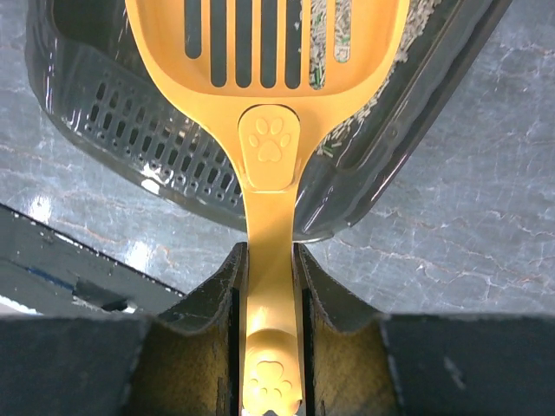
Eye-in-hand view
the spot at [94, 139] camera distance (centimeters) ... 23.3
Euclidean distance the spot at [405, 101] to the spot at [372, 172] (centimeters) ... 4.4
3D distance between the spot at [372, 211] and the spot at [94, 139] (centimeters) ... 23.0
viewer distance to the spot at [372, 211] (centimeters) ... 30.6
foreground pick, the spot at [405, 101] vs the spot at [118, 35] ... spot at [405, 101]
